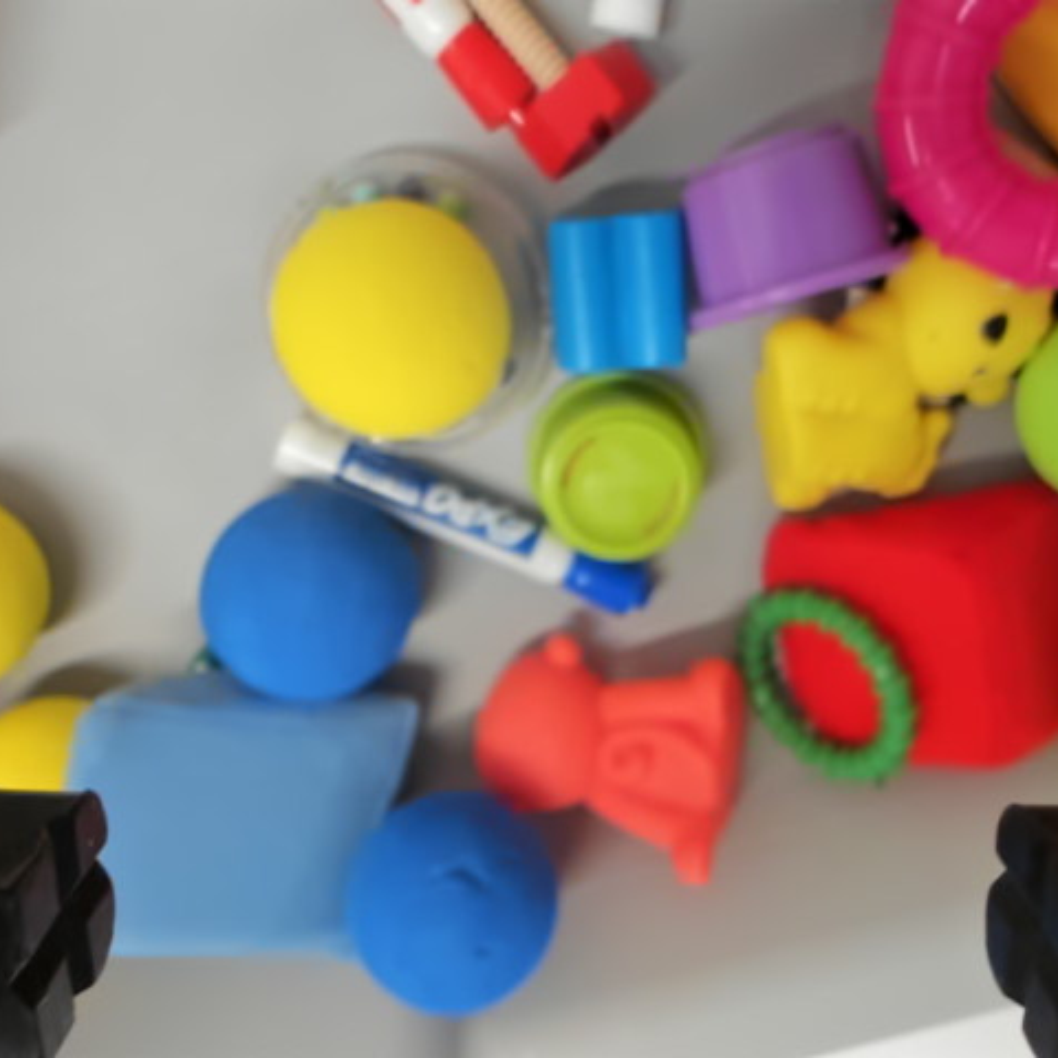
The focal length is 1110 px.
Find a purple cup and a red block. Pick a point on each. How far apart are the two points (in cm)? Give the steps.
Purple cup: pixel (785, 214), depth ~ 27.8 cm
Red block: pixel (973, 578), depth ~ 30.1 cm
Gap in the image plane ~ 10.7 cm
Depth gap = 30.1 - 27.8 = 2.3 cm
Straight-line distance = sqrt(gap in the image plane**2 + depth gap**2) = sqrt(10.7**2 + 2.3**2) = 10.9 cm
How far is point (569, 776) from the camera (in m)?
0.34
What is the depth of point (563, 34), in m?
0.31
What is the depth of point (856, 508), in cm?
34.9
